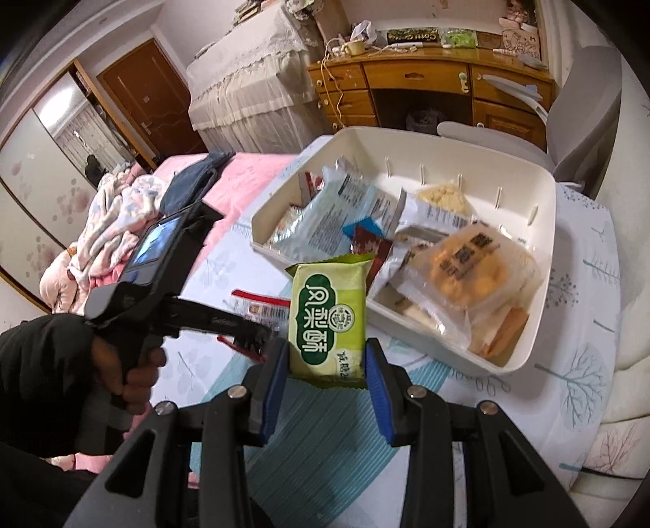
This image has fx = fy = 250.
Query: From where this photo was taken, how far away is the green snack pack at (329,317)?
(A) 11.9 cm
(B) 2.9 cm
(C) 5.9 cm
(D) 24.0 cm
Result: (A) 11.9 cm
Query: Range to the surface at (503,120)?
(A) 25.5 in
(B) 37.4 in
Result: (A) 25.5 in
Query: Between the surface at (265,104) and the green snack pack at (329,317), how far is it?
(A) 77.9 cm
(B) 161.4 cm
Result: (B) 161.4 cm
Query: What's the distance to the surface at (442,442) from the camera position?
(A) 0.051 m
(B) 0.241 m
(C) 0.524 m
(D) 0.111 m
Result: (A) 0.051 m
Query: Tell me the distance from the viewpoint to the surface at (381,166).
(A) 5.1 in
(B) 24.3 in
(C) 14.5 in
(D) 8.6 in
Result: (C) 14.5 in
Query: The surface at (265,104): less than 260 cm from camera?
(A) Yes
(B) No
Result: (A) Yes
